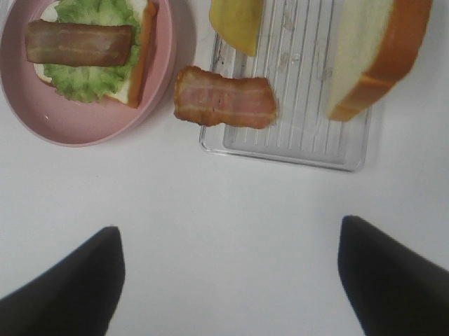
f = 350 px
So is the sandwich at (100,64) left of the fingers, or right of them?
left
What two moves in the plane at right angles to the fingers would put the TCP in line with the bacon at (209,99)?
0.9 centimeters left / 1.3 centimeters up
Does the plate at (63,122) lie left or right of the jaws?
left
How far is the sandwich at (100,64) from where the picture was taken?
34.9 centimeters
how far is the bacon at (209,99) in front of gripper along the direction its pointing
18.1 centimeters
What is the distance between the camera and the plate at (63,122)?
38.3 centimeters
